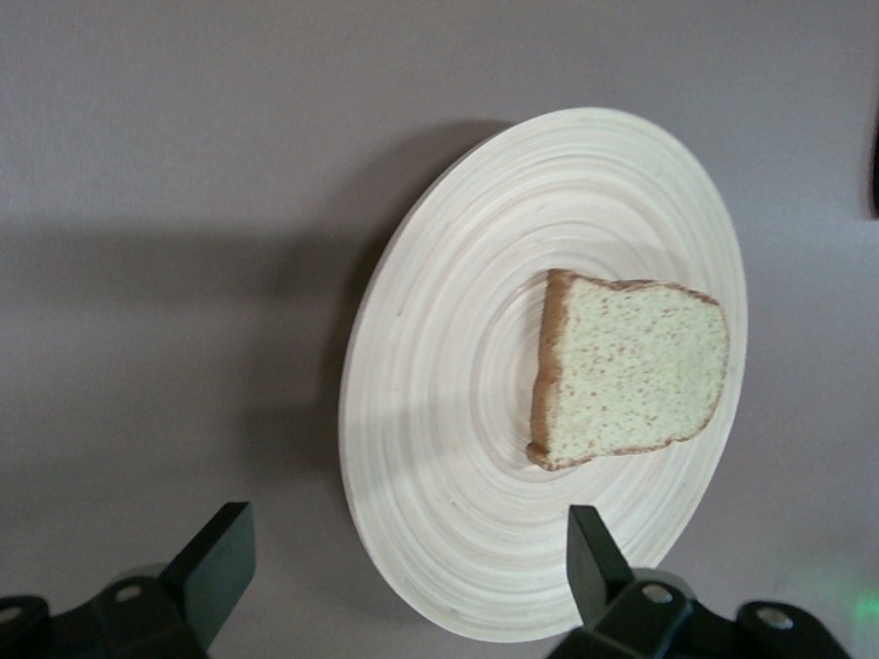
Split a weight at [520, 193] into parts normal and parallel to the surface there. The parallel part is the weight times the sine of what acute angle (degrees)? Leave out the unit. 22
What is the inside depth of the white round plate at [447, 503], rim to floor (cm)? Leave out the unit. 3
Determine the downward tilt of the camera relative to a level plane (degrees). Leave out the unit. 57
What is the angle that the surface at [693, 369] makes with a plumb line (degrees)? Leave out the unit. 79
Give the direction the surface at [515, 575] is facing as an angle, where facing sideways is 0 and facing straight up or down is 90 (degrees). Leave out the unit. 76
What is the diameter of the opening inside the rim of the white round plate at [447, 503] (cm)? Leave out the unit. 29
